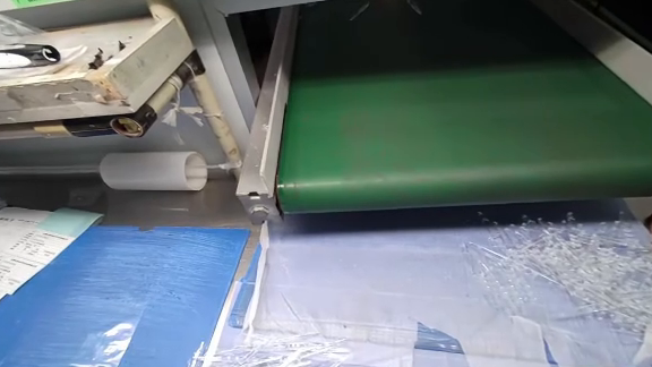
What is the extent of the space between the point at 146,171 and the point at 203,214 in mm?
137

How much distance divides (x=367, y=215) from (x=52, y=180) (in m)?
0.644

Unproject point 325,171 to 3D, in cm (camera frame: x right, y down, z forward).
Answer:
(-0.2, -1.7, 42.4)

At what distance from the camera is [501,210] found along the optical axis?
53.0 centimetres

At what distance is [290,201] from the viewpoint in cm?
41.5

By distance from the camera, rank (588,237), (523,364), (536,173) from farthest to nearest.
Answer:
(588,237)
(536,173)
(523,364)

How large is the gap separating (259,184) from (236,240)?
170mm

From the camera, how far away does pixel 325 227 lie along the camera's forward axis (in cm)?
52.5

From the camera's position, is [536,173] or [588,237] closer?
[536,173]

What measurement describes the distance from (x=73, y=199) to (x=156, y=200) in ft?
0.638

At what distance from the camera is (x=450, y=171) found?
0.412 m

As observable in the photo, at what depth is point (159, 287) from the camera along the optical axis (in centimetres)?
45.8

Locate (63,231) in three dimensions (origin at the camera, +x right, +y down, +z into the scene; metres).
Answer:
(-0.462, 0.109, 0.574)

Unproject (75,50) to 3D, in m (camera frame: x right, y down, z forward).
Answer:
(-0.288, -0.201, 0.422)

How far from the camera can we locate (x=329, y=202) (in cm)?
41.7

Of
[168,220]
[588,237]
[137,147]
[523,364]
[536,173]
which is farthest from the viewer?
[137,147]

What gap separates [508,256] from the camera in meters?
0.456

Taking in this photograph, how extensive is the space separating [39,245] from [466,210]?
0.695 m

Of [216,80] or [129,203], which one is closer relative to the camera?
[216,80]

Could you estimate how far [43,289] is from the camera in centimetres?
47.0

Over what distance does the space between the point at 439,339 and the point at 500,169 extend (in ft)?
0.819

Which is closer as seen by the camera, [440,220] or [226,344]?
[226,344]

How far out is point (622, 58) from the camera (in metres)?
0.517
